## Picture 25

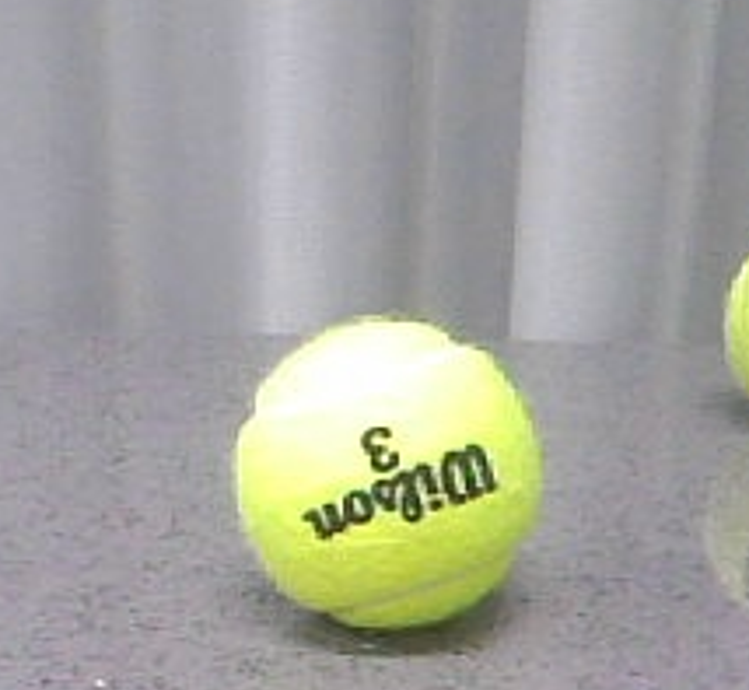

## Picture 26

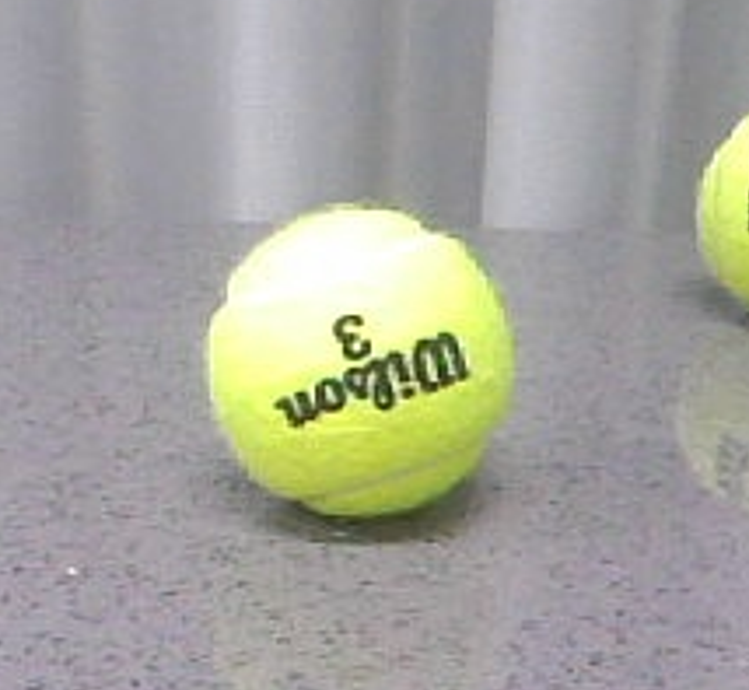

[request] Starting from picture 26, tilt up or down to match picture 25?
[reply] up
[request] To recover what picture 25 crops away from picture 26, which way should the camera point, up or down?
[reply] down
